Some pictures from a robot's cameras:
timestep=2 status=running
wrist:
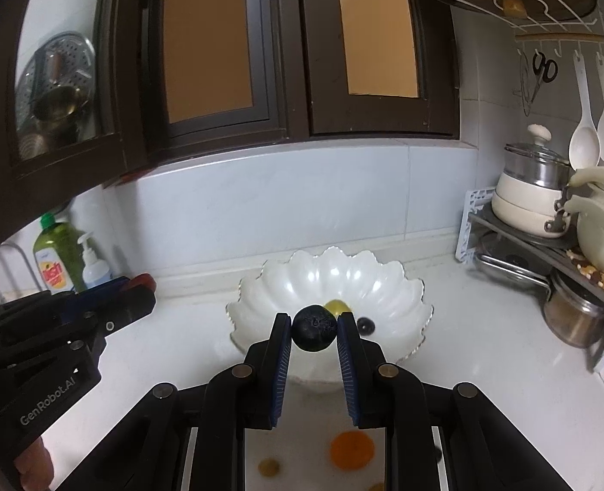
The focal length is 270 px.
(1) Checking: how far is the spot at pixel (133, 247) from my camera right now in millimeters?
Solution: 456
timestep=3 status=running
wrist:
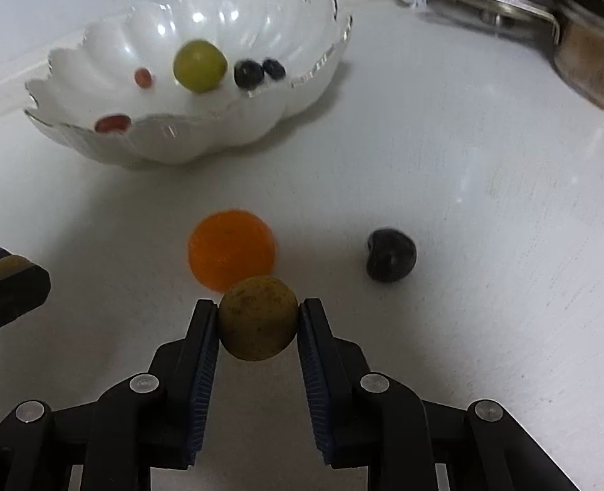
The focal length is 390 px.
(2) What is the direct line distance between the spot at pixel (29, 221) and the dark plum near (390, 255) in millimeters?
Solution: 262
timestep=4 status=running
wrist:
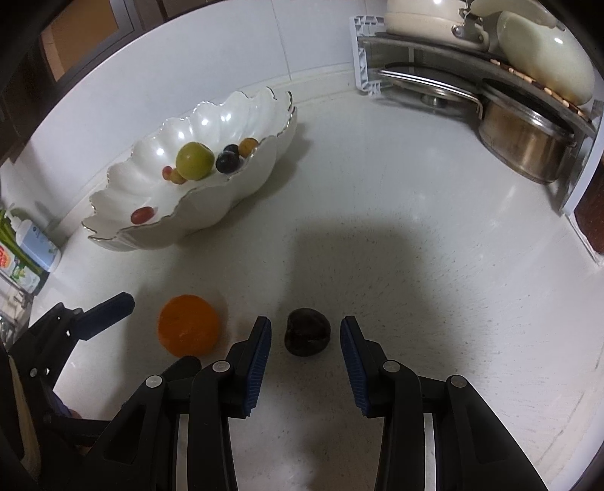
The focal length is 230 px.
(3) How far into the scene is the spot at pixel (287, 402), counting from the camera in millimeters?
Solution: 122
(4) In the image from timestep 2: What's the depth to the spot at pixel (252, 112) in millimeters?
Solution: 516
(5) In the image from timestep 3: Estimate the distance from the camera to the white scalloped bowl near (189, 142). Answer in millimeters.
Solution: 222
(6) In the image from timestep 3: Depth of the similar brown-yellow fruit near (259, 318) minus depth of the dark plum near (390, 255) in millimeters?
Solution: -80
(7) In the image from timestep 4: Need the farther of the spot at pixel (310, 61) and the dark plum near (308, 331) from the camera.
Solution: spot at pixel (310, 61)
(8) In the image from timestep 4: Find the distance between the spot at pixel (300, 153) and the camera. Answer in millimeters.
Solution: 259
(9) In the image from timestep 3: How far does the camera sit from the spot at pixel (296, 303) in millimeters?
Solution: 118
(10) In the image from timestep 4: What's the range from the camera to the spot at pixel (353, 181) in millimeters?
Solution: 215
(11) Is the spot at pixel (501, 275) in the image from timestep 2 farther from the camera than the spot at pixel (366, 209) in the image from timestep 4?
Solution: yes
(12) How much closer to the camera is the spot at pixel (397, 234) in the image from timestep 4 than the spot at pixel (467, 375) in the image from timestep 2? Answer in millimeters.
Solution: 102
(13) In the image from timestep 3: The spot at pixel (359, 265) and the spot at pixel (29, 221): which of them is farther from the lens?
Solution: spot at pixel (29, 221)
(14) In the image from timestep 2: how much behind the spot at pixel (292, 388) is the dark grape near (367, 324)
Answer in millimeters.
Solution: 55
